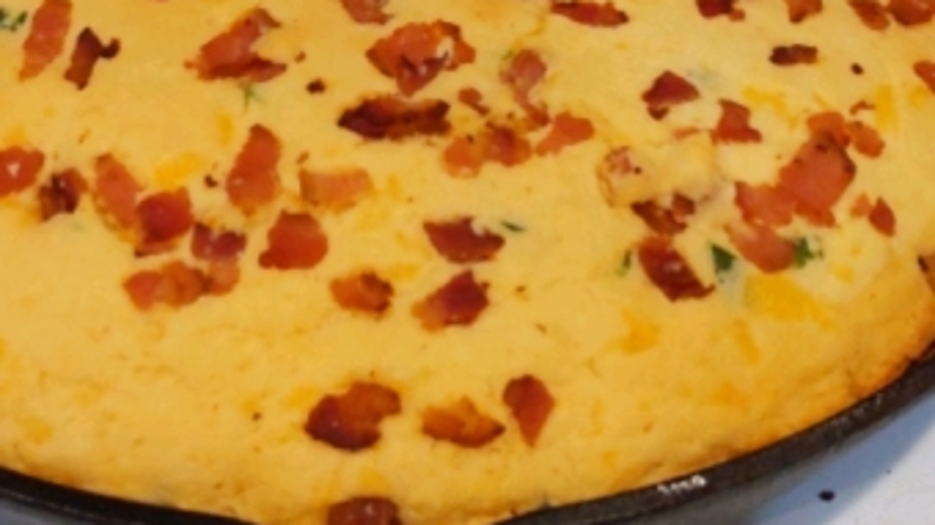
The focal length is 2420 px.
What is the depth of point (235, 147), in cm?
49.6
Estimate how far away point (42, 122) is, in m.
0.50
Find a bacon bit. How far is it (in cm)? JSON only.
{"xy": [394, 116], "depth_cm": 49.7}
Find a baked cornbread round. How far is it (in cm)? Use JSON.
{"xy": [356, 83], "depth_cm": 50.5}
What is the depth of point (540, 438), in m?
0.47
